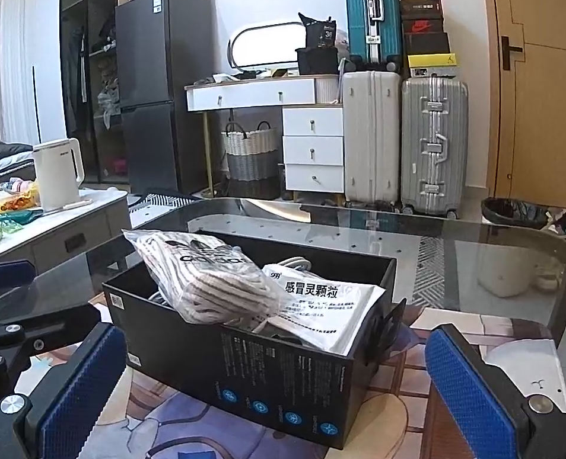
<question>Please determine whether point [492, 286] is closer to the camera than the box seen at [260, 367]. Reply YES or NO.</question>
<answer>NO</answer>
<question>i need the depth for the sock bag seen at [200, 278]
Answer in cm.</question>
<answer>About 18.0 cm from the camera.</answer>
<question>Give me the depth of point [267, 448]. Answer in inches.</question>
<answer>That's 7.3 in.</answer>
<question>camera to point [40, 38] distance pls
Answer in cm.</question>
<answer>Point [40, 38] sits about 245.3 cm away.</answer>
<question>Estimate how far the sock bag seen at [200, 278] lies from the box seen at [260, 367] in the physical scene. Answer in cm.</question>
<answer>Close to 5.6 cm.</answer>
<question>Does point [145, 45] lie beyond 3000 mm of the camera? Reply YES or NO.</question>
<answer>NO</answer>
